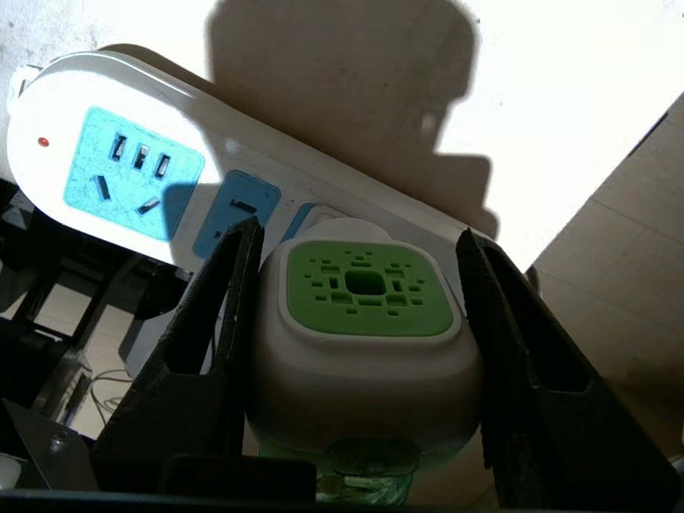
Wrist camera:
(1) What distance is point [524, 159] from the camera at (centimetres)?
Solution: It's about 19.2 cm away.
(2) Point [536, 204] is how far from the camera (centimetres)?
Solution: Maybe 20.0 cm.
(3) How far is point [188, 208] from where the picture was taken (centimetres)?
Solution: I'd estimate 16.9 cm.
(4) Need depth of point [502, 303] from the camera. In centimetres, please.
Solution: Point [502, 303] sits about 8.8 cm away.
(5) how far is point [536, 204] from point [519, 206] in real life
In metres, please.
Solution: roughly 0.007 m
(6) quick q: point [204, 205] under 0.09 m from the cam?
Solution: nope
